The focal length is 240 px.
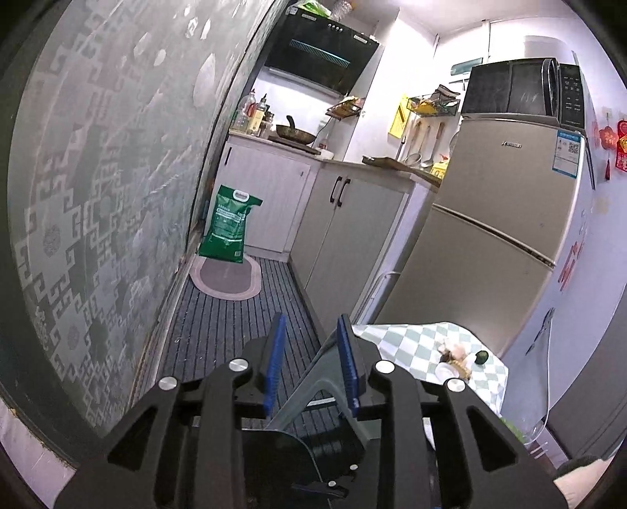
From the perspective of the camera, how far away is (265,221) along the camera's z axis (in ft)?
4.82

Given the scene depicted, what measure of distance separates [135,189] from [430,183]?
2.420ft

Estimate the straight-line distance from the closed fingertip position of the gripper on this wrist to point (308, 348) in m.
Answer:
0.86

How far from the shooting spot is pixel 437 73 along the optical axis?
106.4 cm

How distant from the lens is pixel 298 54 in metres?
1.34

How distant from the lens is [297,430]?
1.849ft

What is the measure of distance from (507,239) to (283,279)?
1189mm

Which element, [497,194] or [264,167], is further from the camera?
[264,167]

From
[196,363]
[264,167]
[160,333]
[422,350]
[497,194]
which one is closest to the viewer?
[422,350]

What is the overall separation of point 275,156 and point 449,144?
101.2 cm

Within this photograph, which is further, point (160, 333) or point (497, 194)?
point (160, 333)

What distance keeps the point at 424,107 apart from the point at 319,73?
2.866 feet

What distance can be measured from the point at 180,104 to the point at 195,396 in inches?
19.52

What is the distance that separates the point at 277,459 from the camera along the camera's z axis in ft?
1.01

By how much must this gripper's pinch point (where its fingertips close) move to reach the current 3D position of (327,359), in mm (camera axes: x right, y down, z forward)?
(25, 120, 218)

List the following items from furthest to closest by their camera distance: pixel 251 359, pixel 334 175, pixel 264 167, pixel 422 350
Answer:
pixel 264 167, pixel 334 175, pixel 422 350, pixel 251 359

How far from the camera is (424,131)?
1.27 meters

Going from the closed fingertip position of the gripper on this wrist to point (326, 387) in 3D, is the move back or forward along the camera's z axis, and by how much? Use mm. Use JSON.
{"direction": "forward", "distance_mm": 194}

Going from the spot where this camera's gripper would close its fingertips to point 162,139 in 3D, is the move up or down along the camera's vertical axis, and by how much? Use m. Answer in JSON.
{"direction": "up", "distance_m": 0.252}

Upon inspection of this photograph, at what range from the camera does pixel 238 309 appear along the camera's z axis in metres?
1.00

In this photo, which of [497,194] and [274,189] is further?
[274,189]

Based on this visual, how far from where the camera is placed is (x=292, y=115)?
1644 millimetres

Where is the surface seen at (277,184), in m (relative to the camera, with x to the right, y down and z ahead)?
(-0.203, -0.449, 1.385)

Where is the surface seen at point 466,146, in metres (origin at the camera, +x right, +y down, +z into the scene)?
(0.432, -0.314, 0.512)

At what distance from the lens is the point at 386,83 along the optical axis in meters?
1.23

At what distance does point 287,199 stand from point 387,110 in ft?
2.99

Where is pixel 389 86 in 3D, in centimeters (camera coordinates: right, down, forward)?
(52.8, -116.1, 124.5)
